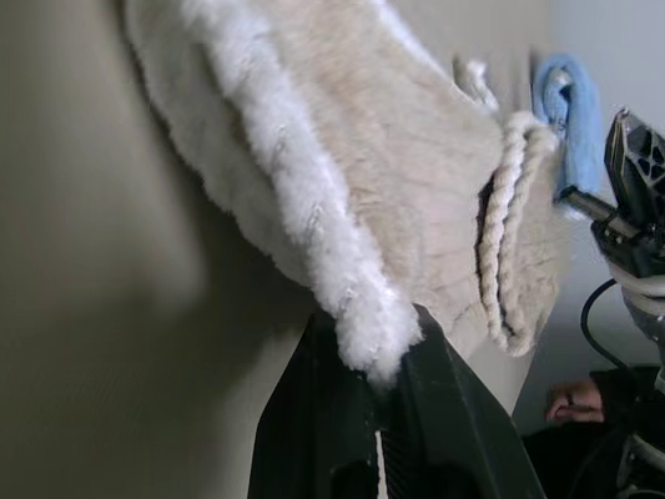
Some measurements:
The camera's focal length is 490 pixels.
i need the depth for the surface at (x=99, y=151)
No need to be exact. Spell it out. Seven centimetres.
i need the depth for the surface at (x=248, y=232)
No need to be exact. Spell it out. Eight centimetres.
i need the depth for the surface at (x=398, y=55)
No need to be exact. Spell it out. Thirteen centimetres.
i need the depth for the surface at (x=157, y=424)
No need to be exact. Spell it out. Eight centimetres.
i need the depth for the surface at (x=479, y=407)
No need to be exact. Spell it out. Seven centimetres.
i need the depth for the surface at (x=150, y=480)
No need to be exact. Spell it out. Seven centimetres.
